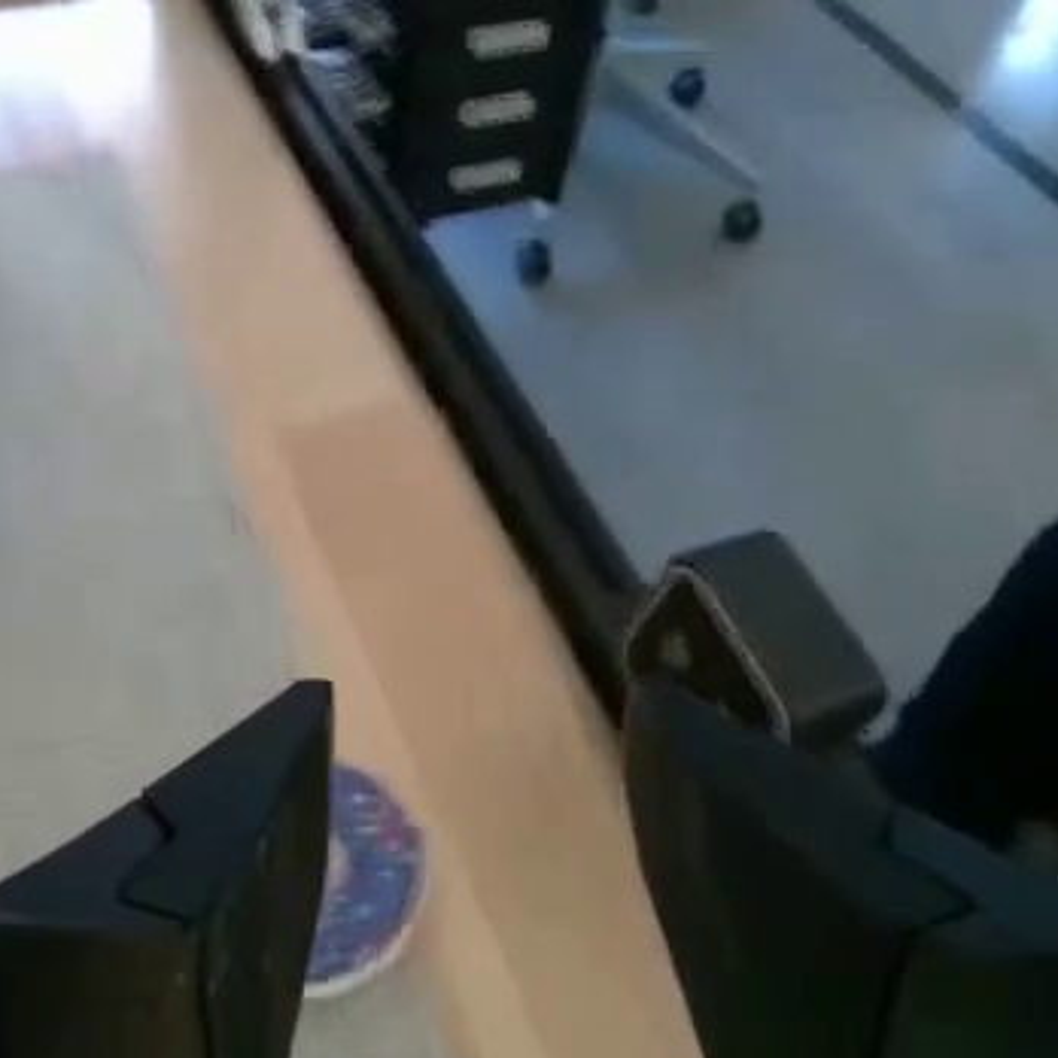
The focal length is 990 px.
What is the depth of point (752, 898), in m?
0.072
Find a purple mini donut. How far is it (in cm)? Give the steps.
Pixel: (372, 892)
Opposite edges: (358, 986), (383, 790)
Span in the image = sqrt((383 - 358)^2 + (986 - 790)^2) = 198 px
Physical span: about 4.2 cm
Distance = focal length * physical span / span in the image = 990 * 4.2 / 198 = 21.0 cm
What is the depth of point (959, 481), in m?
1.345
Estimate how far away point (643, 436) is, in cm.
135.8
